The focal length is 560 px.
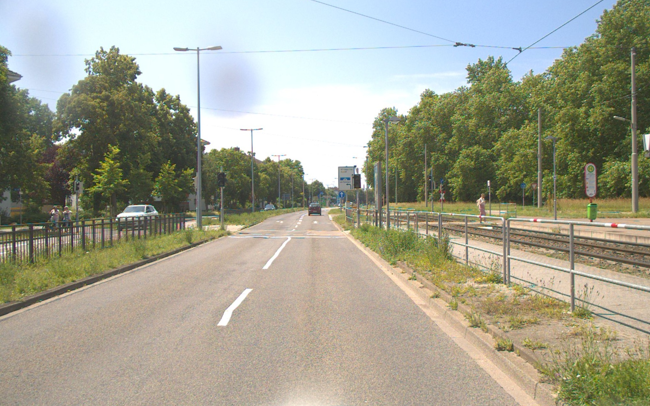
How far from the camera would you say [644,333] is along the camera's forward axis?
521 centimetres

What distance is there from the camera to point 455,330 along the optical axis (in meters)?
6.65

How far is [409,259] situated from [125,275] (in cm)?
600

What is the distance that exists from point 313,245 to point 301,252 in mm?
2941

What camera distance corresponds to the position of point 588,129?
66.7m

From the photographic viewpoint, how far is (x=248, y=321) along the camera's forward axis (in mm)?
7176

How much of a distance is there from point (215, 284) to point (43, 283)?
291 cm

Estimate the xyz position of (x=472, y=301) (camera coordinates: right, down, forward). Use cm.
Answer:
(190, 121, 719)

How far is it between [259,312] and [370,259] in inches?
287

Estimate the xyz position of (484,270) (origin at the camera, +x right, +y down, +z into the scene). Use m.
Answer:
(2.68, 1.09, 9.34)

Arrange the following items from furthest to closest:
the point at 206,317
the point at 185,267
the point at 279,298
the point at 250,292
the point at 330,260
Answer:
the point at 330,260, the point at 185,267, the point at 250,292, the point at 279,298, the point at 206,317

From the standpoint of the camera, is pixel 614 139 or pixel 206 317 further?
pixel 614 139

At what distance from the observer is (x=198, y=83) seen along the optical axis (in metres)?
27.2

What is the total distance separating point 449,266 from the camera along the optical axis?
1058 centimetres

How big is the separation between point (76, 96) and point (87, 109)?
2.44 metres

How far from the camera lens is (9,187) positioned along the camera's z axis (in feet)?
151

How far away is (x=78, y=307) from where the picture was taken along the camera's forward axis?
822 centimetres

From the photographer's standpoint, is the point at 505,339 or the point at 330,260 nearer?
the point at 505,339

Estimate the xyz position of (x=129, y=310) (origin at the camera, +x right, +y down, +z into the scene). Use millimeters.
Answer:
(-2725, 1428, 7826)

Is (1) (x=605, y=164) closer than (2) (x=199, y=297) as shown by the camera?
No

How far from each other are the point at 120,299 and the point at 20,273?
292cm

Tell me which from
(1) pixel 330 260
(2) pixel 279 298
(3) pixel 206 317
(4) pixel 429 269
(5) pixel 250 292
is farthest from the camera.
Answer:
(1) pixel 330 260

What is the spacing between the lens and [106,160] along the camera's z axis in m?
55.6
